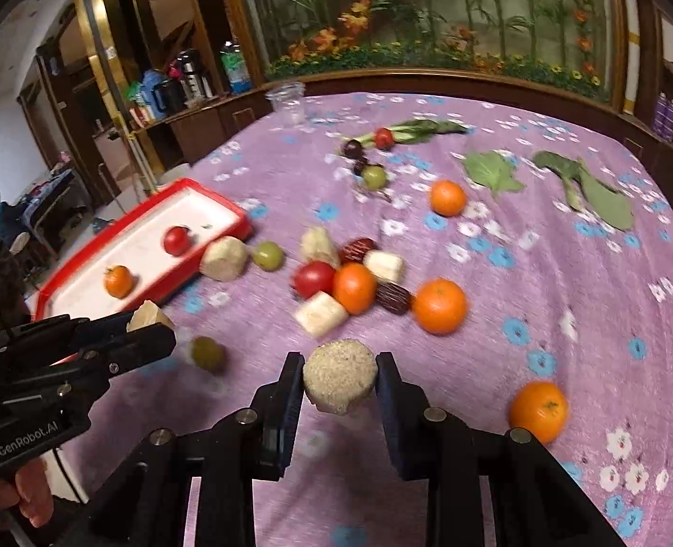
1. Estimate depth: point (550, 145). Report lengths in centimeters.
Roughly 36.7 centimeters from the viewpoint.
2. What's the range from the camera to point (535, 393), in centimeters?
Roughly 12.0 centimeters.
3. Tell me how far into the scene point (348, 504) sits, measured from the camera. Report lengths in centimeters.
Its depth is about 11.9 centimeters.
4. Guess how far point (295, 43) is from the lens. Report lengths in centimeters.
Estimated at 111.5 centimeters.
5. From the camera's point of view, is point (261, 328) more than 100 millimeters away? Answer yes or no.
yes
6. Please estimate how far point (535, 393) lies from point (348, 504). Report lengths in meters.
Somewhere around 0.117 meters.
